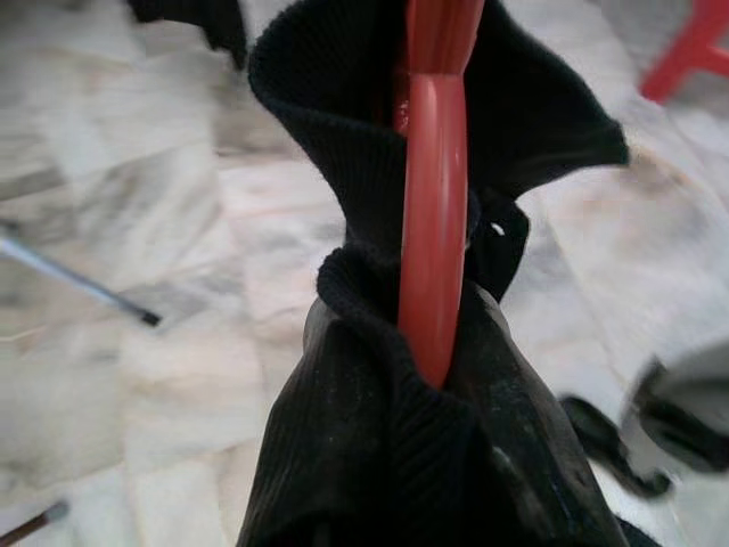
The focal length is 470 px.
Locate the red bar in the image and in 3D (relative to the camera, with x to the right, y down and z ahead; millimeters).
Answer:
(434, 194), at (9, -10, 61)

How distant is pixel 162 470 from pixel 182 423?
78 millimetres

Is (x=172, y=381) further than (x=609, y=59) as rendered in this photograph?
No

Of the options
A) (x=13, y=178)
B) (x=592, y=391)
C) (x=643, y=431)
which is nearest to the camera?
(x=643, y=431)

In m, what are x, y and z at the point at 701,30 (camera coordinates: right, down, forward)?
(0.592, -0.433, 0.815)

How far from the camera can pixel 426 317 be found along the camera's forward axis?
61 millimetres

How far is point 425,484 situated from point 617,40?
124.1 cm

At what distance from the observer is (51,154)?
3.308ft

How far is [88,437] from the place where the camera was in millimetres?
797

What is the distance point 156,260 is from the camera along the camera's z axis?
890mm

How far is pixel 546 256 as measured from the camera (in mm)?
813

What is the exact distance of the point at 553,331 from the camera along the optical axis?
0.76 m

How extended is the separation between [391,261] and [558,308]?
77.1cm

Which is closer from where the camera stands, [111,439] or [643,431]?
[643,431]

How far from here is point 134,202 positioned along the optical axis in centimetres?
94.0

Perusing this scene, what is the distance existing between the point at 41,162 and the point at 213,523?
84.7 centimetres

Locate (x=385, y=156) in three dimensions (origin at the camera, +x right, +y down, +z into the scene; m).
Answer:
(0.002, -0.017, 0.066)

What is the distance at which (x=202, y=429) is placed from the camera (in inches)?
30.57
